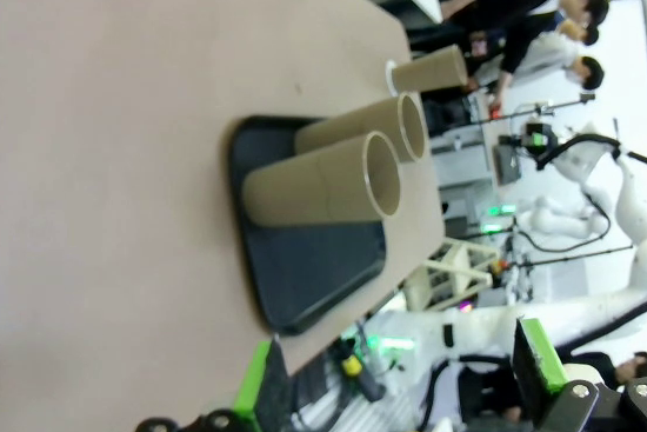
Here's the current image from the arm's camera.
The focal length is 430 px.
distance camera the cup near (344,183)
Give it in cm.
Around 38.9 centimetres.
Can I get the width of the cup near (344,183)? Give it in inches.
Around 2.9 inches across.
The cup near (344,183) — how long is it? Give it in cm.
around 17.3 centimetres
